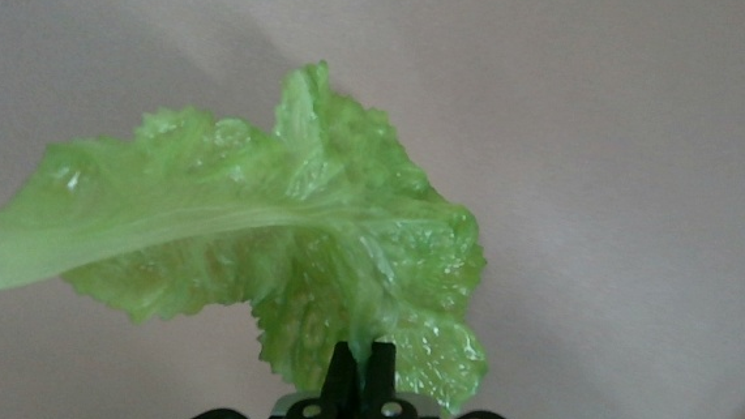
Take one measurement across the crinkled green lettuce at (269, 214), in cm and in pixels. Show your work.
Physical size ≈ 13.6 cm
Endpoints: (48, 149), (479, 276)
Size in pixels = sqrt((479 - 48)^2 + (276 - 149)^2) = 449 px
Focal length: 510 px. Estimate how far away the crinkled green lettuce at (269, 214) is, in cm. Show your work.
Depth = focal length * physical size / size in pixels = 510 * 13.6 / 449 = 15.4 cm
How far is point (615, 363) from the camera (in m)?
0.261
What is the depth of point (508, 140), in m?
0.233
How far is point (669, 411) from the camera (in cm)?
27.0
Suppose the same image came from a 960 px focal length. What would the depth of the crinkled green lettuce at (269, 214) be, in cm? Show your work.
Depth = focal length * physical size / size in pixels = 960 * 13.6 / 449 = 29.1 cm
